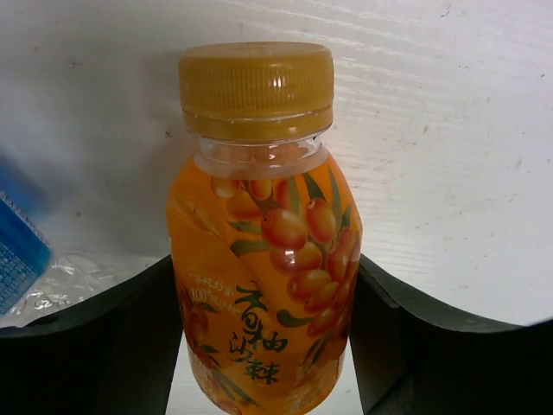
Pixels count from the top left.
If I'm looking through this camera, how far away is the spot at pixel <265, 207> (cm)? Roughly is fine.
I'd estimate 9 cm.
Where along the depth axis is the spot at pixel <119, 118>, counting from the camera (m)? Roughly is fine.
About 0.12 m.
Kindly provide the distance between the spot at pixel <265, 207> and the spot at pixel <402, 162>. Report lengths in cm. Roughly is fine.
Straight line: 8 cm.
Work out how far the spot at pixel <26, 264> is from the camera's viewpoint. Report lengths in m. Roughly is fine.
The spot at pixel <26, 264> sits about 0.10 m away.
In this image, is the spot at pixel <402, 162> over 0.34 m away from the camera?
no
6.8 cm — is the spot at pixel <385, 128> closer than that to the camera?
no
